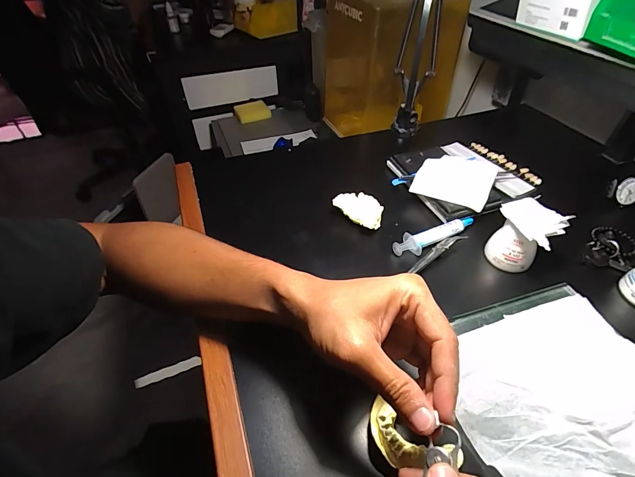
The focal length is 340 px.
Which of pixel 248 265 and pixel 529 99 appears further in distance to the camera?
pixel 529 99

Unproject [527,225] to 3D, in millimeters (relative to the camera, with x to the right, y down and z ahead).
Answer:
(212, -13, 340)

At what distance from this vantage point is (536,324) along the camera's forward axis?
0.321 metres

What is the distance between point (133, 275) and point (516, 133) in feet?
2.215

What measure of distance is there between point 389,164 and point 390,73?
1.020ft

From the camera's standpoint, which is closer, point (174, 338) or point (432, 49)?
point (432, 49)

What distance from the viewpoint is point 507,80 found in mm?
673

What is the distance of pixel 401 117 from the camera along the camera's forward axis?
601 millimetres

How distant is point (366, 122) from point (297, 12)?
18.33 inches

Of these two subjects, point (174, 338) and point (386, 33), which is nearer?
point (386, 33)

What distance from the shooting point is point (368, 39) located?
0.668 metres

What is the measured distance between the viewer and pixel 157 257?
31.2 cm

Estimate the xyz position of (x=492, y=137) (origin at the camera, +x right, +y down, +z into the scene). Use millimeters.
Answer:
(334, -193, 645)

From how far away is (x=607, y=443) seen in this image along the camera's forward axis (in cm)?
24.2

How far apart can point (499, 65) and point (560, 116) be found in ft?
0.510

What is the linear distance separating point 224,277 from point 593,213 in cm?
51.1

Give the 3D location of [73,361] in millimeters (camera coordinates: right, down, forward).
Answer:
(-790, 398, 1115)

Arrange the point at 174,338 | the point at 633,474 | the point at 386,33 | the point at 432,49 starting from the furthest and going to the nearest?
the point at 174,338, the point at 386,33, the point at 432,49, the point at 633,474

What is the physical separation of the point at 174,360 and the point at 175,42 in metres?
1.042

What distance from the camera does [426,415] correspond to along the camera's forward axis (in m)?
0.196

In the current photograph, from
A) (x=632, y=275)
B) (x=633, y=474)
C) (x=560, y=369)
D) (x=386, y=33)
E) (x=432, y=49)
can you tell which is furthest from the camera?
(x=386, y=33)

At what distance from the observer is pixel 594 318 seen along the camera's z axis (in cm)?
31.9

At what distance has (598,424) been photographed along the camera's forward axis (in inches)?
9.74
